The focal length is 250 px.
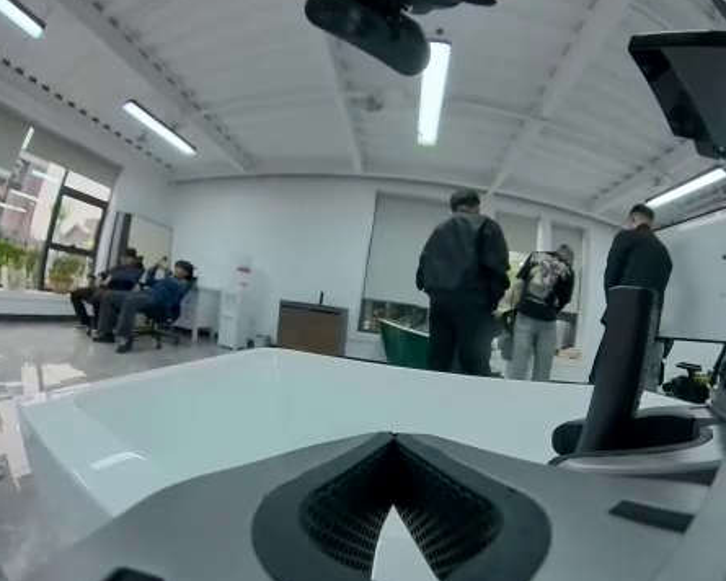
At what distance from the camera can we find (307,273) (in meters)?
3.519

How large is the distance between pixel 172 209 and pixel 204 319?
226.0 cm

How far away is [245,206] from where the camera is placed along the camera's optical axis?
3.729 meters

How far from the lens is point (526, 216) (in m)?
3.264

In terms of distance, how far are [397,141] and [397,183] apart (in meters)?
0.736

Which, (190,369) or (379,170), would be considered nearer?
(190,369)

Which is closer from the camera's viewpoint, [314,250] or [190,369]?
[190,369]

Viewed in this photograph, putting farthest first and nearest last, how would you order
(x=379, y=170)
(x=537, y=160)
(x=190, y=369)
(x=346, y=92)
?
(x=379, y=170) → (x=537, y=160) → (x=346, y=92) → (x=190, y=369)

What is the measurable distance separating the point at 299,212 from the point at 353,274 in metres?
1.252

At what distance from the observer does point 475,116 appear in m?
2.172

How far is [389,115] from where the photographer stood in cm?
244.3

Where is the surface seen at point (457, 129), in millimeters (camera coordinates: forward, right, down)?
(2440, 1021, -1850)

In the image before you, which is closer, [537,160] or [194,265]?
[537,160]

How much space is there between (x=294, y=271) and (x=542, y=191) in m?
3.804

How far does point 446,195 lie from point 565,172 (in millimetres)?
1688

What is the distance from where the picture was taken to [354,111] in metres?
2.448

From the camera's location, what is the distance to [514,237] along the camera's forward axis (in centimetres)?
327.0

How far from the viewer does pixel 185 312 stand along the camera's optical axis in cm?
322.6

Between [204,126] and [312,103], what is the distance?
145.4 centimetres

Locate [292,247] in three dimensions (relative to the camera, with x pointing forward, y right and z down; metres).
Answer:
(3.576, -1.024, -0.636)

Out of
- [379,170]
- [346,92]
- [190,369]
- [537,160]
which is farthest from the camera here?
[379,170]

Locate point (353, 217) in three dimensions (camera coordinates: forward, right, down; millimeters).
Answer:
(3543, -149, -1053)

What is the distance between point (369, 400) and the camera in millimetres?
688
